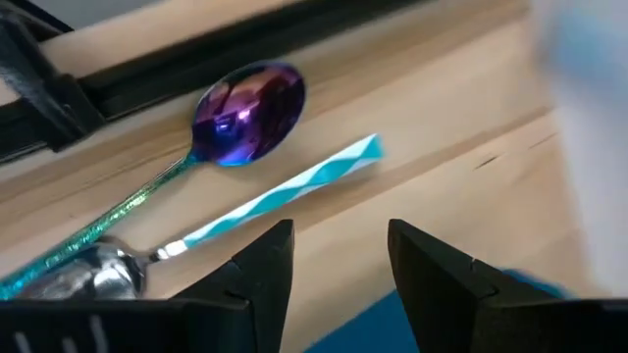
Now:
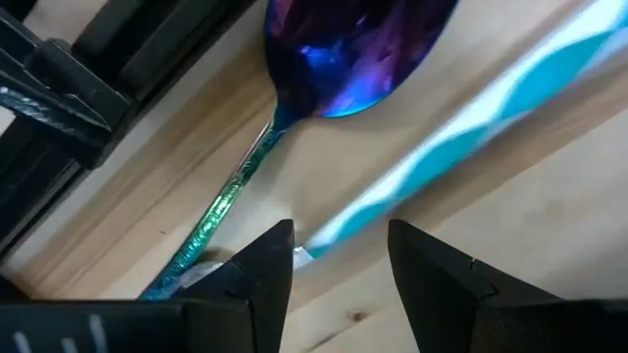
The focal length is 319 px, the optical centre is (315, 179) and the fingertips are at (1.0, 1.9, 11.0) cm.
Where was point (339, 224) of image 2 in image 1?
[210, 227]
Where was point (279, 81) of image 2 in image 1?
[196, 138]
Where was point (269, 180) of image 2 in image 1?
[170, 194]
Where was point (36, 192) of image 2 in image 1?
out of view
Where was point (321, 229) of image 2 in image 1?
[197, 230]
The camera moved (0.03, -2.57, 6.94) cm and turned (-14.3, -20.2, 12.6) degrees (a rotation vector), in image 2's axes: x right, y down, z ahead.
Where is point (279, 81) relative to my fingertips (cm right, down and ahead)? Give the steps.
In image 1: (196, 138)
Lens distortion: small
Corrected for the turn = (196, 138) rotated by (14.3, 20.2, -12.6) degrees = (296, 74)
Shift in x = 296 - 279 = 17 px
Pixels from centre = 296 - 315 = -19 px
Depth = (focal length * move right - pixels from centre * move ahead) / shift = (319 * 0.03 - (-19) * 6.94) / 17 = (9.57 - (-131.86)) / 17 = 141.43 / 17 = 8.3 cm
Right of the camera = (x - centre x) * depth / focal length = (279 - 315) * 8.3 / 319 = -0.9 cm
Down from the camera = (y - centre y) * depth / focal length = (81 - 179) * 8.3 / 319 = -2.5 cm
From the fingertips = (right, down, depth) - fingertips = (-0.9, -2.5, 8.3) - (1.0, 1.9, 11.0) = (-1.9, -4.4, -2.7) cm
Between the fingers? no
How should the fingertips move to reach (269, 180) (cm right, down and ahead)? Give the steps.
In image 1: (170, 194)
Lens distortion: small
Corrected for the turn = (170, 194) rotated by (14.3, 20.2, -12.6) degrees = (288, 133)
Shift in y = 133 - 180 = -47 px
Pixels from centre = 133 - 179 = -46 px
Depth = (focal length * move down - pixels from centre * move ahead) / shift = (319 * (-2.57) - (-46) * 6.94) / (-47) = (-819.83 - (-319.24)) / (-47) = -500.59 / (-47) = 10.7 cm
Right of the camera = (x - centre x) * depth / focal length = (269 - 315) * 10.7 / 319 = -1.5 cm
Down from the camera = (y - centre y) * depth / focal length = (180 - 179) * 10.7 / 319 = 0.0 cm
From the fingertips = (right, down, depth) - fingertips = (-1.5, 0.0, 10.7) - (1.0, 1.9, 11.0) = (-2.5, -1.9, -0.3) cm
Between the fingers? no
